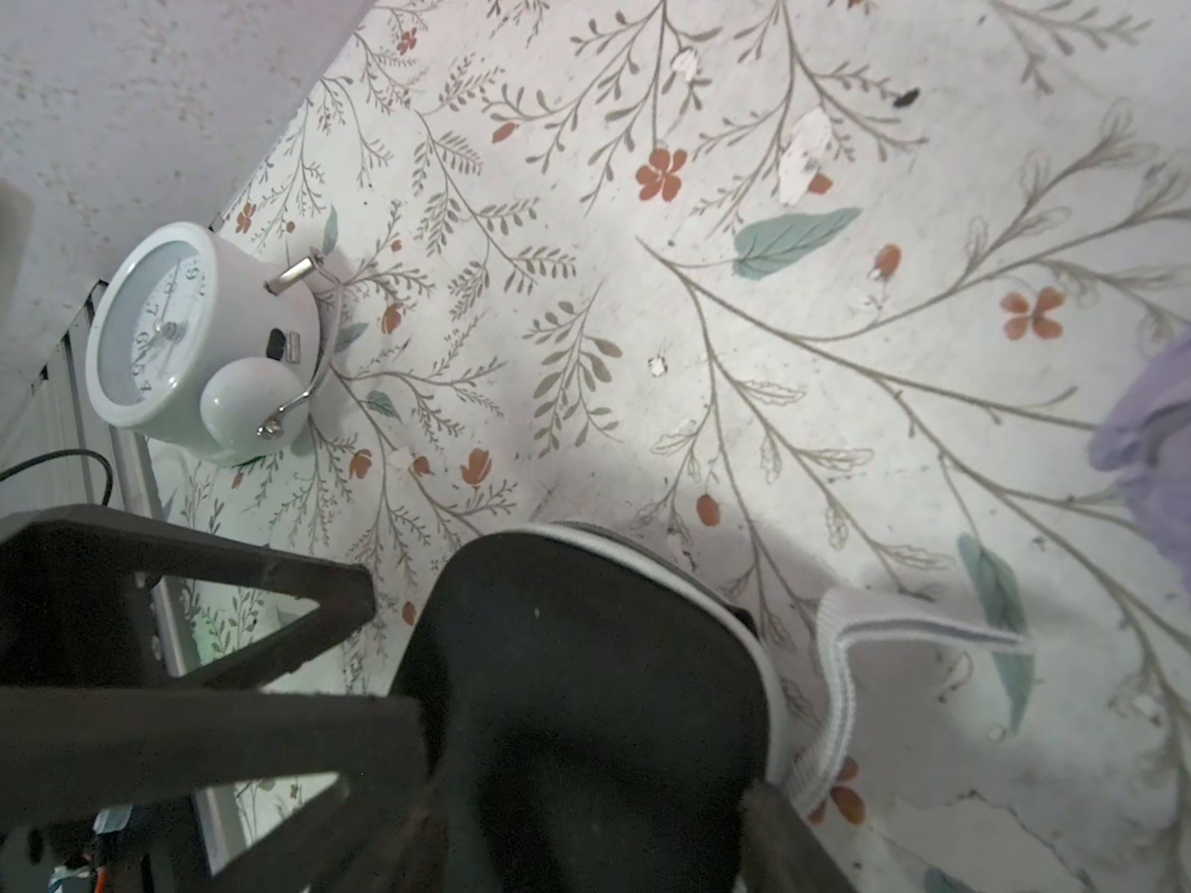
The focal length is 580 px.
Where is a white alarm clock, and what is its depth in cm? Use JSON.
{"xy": [206, 337], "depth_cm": 21.0}
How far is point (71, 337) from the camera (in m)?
0.406
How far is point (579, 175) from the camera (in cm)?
20.2
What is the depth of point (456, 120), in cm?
24.4
